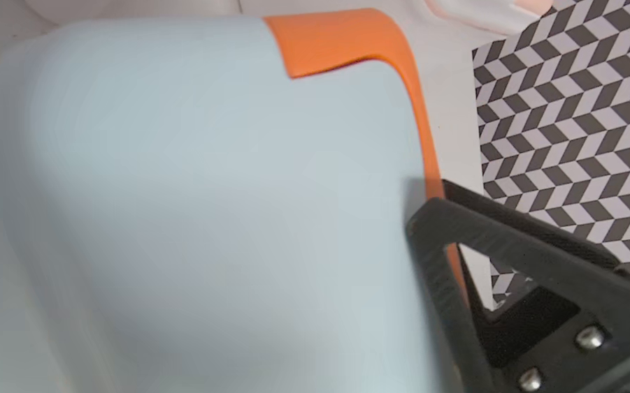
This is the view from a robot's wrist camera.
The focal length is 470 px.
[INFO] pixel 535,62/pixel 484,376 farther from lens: pixel 535,62
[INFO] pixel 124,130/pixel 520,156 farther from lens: pixel 520,156
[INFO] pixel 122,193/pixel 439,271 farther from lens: pixel 439,271
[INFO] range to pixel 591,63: 64 centimetres
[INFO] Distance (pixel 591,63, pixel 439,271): 58 centimetres
